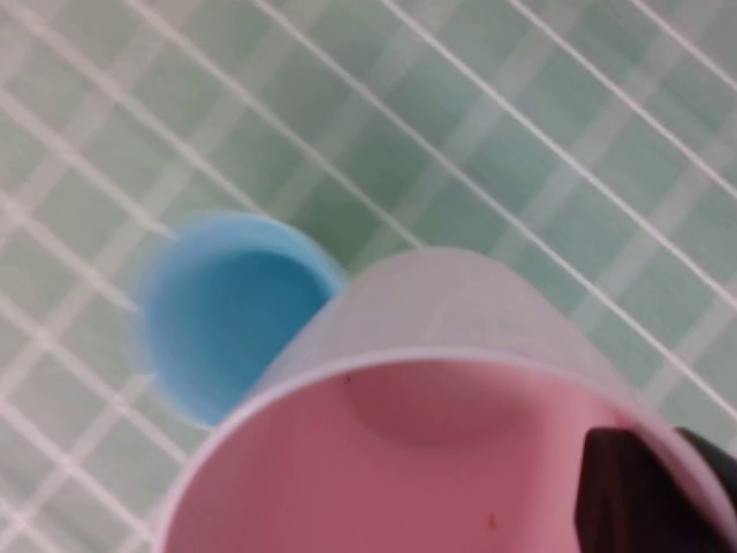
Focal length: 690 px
Operator: At what distance from the camera does the spot at (659, 537) appear? A rough figure will do. Tell me briefly.
Robot: Somewhere near 3 inches.
Operator: depth from camera for the spot at (24, 266)
A rough figure will do. Tell me briefly.
Robot: The depth is 14 inches.
Operator: Can you see whether the spot at (633, 440) or the spot at (419, 92) is farther from the camera? Tell me briefly.
Robot: It's the spot at (419, 92).
Operator: What distance separates the spot at (242, 40) from the camera? A rough figure will do. Tell me briefly.
Robot: It's about 14 inches away.
Operator: the depth at the spot at (396, 126)? A rough figure will do. Tell me briefly.
Robot: It's roughly 14 inches from the lens.
